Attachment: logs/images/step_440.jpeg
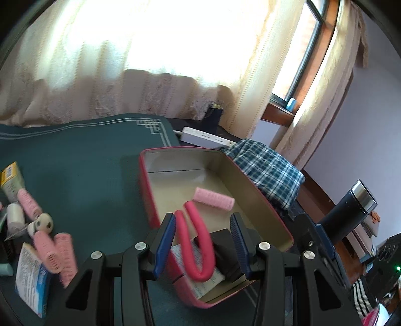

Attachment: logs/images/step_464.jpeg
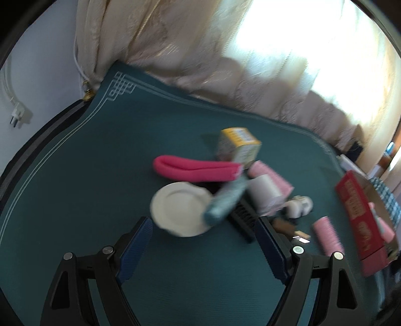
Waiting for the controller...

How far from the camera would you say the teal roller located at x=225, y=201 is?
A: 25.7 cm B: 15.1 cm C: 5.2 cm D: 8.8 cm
B

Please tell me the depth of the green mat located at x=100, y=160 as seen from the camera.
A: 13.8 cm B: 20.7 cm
B

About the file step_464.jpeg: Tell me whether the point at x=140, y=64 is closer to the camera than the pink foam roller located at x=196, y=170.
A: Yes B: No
B

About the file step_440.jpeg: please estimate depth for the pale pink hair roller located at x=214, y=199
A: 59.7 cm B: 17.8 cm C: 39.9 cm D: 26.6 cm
D

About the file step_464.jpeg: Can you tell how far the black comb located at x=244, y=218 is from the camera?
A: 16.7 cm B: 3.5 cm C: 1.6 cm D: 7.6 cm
A

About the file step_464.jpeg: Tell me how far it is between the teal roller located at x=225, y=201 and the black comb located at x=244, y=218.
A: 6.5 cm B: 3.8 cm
B

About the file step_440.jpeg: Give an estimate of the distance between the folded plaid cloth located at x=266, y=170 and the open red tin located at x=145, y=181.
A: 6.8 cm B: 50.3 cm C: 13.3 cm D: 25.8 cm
D

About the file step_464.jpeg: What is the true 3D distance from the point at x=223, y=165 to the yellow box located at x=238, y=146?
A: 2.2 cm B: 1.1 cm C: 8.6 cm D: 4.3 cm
D

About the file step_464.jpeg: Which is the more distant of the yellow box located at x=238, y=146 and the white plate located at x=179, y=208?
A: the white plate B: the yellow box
B

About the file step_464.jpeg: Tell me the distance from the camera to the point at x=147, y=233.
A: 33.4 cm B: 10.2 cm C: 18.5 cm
B

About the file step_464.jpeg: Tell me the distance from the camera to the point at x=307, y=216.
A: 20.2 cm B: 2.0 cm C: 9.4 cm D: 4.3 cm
A

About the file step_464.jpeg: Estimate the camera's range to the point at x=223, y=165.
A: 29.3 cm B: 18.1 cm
B

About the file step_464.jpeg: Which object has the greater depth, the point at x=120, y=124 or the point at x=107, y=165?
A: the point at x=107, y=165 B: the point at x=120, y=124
B

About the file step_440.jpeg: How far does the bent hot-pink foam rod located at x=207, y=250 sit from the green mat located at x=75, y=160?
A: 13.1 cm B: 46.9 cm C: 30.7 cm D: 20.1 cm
C

